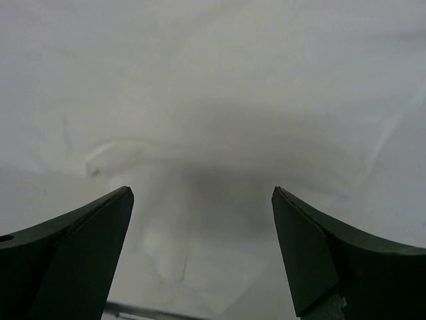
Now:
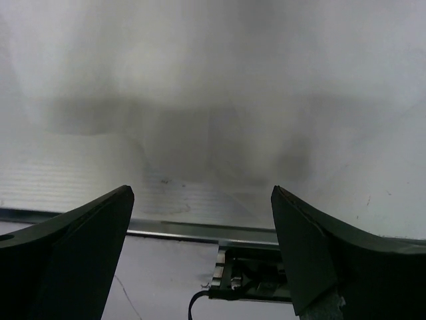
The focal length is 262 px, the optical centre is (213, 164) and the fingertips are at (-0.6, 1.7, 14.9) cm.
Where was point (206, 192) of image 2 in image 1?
[184, 292]
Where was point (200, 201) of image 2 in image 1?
[180, 297]
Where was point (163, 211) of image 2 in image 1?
[156, 302]
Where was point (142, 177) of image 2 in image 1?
[147, 278]
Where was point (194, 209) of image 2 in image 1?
[176, 303]
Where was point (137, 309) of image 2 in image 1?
out of view
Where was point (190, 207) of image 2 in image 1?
[174, 301]
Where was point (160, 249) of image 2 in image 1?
out of view
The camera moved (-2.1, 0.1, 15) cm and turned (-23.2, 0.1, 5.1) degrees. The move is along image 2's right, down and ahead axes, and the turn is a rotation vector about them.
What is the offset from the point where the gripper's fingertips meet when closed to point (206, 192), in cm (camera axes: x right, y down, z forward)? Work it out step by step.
In image 1: (184, 292)
Lens distortion: small
Without the rotation = (184, 292) rotated by (23.2, -0.1, -5.1) degrees = (192, 179)
Parallax in x = 192 − 206 = -14 px
Pixels from centre = 192 − 213 = -21 px
Depth = (focal length × move right − pixels from centre × move ahead) ÷ parallax = (262 × (-2.1) − (-21) × 15) ÷ (-14) = (-550.2 − (-315)) ÷ (-14) = -235.2 ÷ (-14) = 16.8 cm
Right of the camera = (x − centre x) × depth ÷ focal length = (206 − 213) × 16.8 ÷ 262 = -0.4 cm
Down from the camera = (y − centre y) × depth ÷ focal length = (192 − 164) × 16.8 ÷ 262 = 1.8 cm
Offset = (right, down, depth) − fingertips = (-0.4, 1.8, 16.8) − (-0.6, 1.7, 14.9) = (0.2, 0.1, 1.9) cm
If I closed now, would that point be between the fingertips? maybe
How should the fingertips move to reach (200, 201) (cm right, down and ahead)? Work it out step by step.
In image 1: (180, 297)
Lens distortion: small, but there's too little parallax to triangulate reliably
Estimated depth ≈ 17.6 cm
Right of the camera = (x − centre x) × depth ÷ focal length = (200 − 213) × 17.6 ÷ 262 = -0.9 cm
Down from the camera = (y − centre y) × depth ÷ focal length = (201 − 164) × 17.6 ÷ 262 = 2.5 cm
Offset = (right, down, depth) − fingertips = (-0.9, 2.5, 17.6) − (-0.6, 1.7, 14.9) = (-0.3, 0.8, 2.7) cm
If I closed now, would that point be between the fingertips? no
